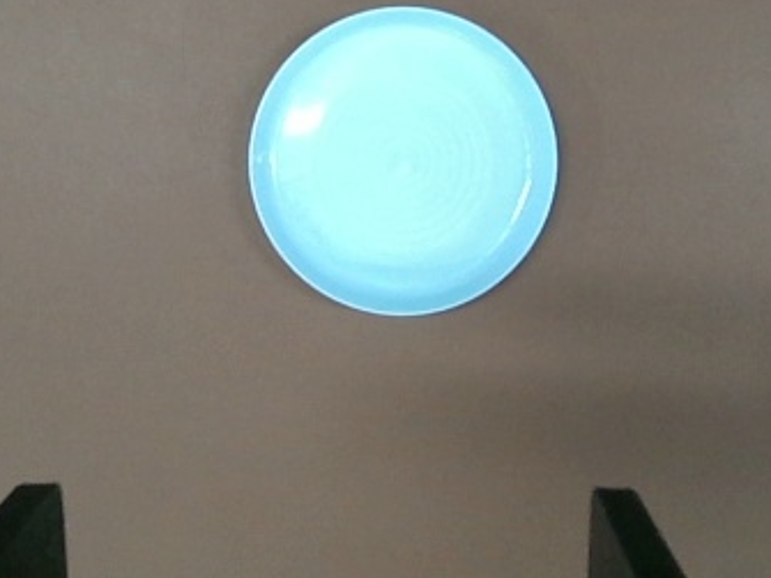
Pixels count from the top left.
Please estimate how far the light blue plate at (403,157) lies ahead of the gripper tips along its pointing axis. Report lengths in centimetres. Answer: 38.9cm.
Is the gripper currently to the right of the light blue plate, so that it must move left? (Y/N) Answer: N.
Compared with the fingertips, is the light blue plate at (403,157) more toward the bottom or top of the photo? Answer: Top.
